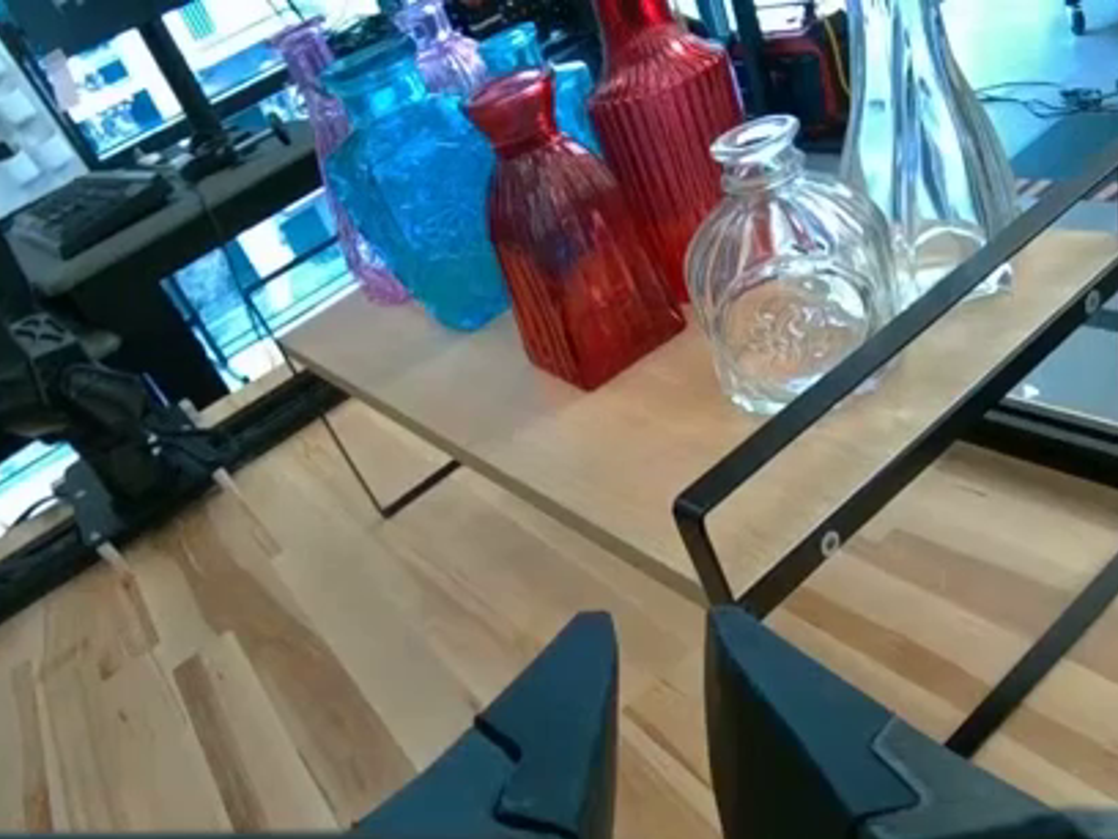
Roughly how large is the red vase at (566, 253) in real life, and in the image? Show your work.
True size ~ 11.3 cm
Opposite edges: (488, 86), (620, 369)
Apparent size = sqrt((620 - 488)**2 + (369 - 86)**2) = 312 px
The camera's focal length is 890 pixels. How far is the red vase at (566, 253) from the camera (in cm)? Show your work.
Depth = focal length * true size / apparent size = 890 * 11.3 / 312 = 32.2 cm
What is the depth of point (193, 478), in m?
0.747
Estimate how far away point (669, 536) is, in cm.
26.3
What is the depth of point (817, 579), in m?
0.435
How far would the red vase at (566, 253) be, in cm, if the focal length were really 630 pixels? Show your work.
Depth = focal length * true size / apparent size = 630 * 11.3 / 312 = 22.8 cm
